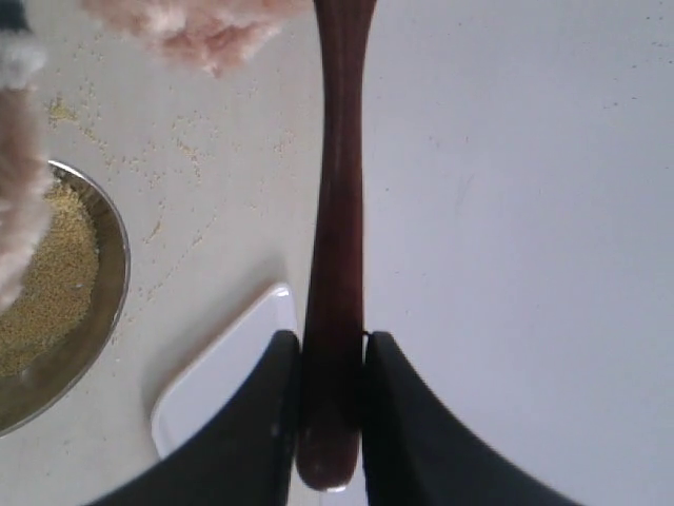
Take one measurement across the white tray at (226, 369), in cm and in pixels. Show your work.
Actual size: about 19.2 cm
Edges: (153, 438), (293, 298)
Size in pixels = sqrt((293 - 153)^2 + (438 - 298)^2) = 198 px
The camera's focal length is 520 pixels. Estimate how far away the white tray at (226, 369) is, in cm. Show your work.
Depth = focal length * actual size / size in pixels = 520 * 19.2 / 198 = 50.4 cm
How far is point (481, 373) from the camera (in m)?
0.582
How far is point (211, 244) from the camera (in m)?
0.443
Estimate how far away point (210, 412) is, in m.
0.502
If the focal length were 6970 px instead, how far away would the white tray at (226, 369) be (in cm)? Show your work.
Depth = focal length * actual size / size in pixels = 6970 * 19.2 / 198 = 675.9 cm
